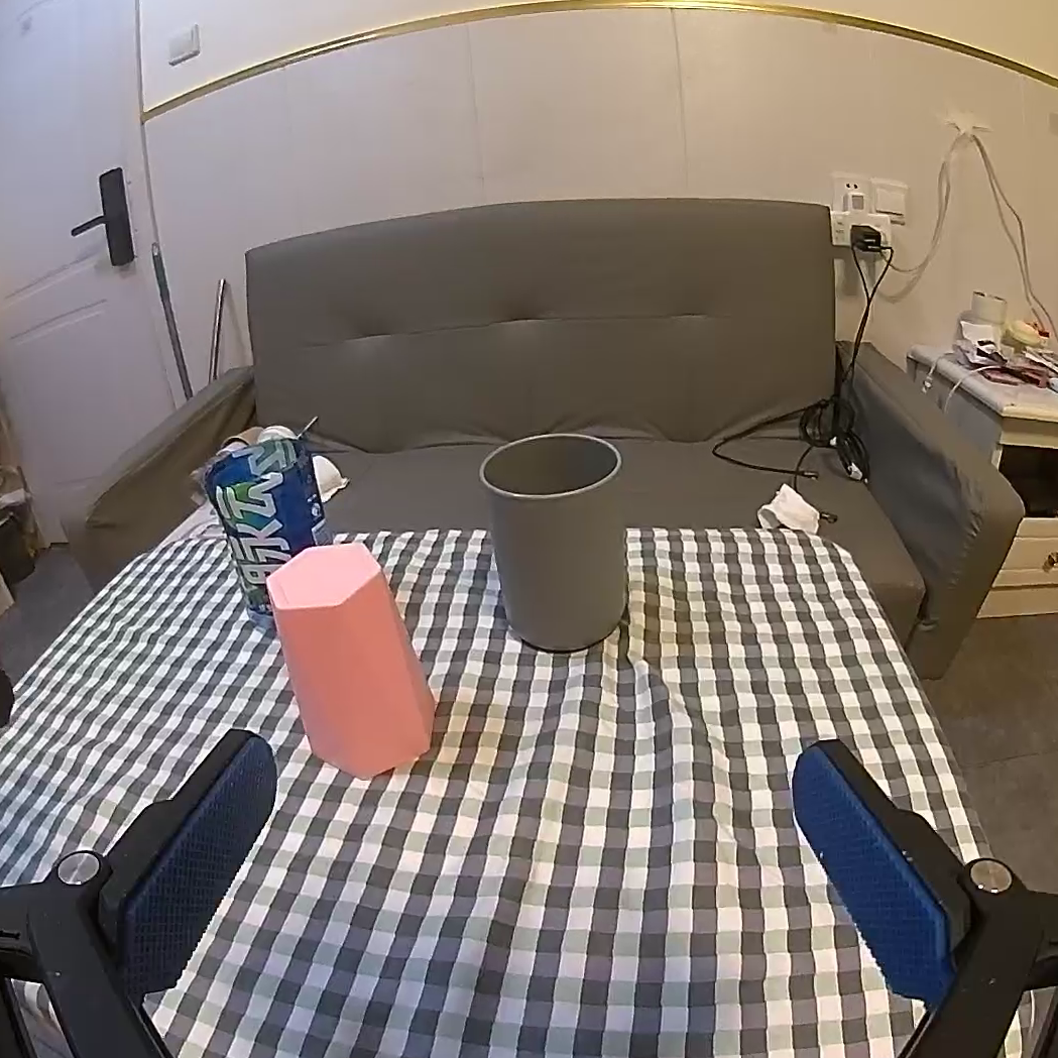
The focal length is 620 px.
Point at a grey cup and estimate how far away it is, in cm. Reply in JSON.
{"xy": [585, 575], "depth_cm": 31.0}
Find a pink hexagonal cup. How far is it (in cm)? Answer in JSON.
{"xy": [366, 702], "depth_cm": 25.5}
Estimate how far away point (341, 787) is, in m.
0.27
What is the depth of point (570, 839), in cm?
23.8
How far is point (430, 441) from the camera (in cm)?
116.7
